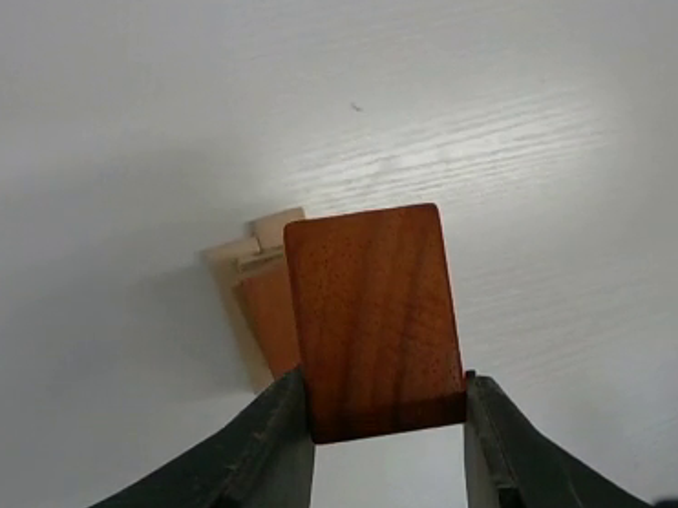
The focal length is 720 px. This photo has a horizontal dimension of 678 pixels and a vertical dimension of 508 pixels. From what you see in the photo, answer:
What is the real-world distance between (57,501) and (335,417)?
266 millimetres

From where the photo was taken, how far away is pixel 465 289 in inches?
14.52

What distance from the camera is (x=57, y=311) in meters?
0.346

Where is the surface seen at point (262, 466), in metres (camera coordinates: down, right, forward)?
(0.028, -0.010, 0.096)

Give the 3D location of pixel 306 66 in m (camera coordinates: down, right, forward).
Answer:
(-0.089, -0.015, 0.352)

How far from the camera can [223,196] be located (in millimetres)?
351

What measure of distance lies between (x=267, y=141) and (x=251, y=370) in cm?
11.1

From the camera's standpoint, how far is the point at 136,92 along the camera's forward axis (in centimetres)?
34.4

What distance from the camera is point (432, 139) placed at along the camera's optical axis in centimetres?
36.1

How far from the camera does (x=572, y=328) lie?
1.238 feet

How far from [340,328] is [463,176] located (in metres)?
0.238

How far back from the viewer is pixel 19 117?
33.9 centimetres

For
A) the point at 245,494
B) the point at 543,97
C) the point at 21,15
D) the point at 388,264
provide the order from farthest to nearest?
the point at 543,97 > the point at 21,15 > the point at 388,264 > the point at 245,494

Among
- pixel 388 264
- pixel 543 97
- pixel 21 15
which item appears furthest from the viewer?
pixel 543 97

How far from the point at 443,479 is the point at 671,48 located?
0.862ft

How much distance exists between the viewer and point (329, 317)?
0.464 ft

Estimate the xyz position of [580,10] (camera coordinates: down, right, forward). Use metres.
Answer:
(-0.126, 0.125, 0.365)

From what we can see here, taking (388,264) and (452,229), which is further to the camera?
(452,229)

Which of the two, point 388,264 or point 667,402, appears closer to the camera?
point 388,264

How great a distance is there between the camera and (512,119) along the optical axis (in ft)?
1.198

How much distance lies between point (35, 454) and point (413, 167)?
0.747 feet

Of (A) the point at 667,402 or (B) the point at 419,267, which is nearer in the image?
(B) the point at 419,267

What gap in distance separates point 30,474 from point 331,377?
0.267 metres
